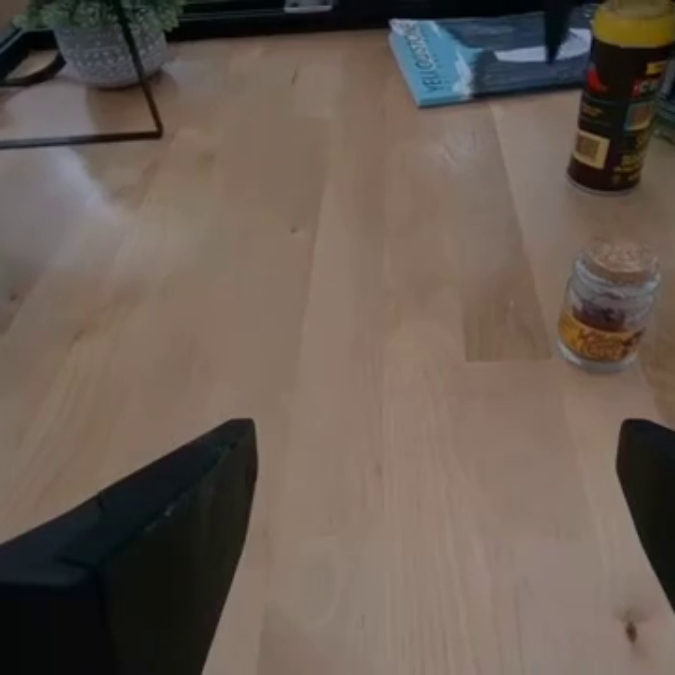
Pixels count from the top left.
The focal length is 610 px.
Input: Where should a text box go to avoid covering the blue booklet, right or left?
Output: Left
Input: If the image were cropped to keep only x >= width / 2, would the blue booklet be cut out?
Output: No
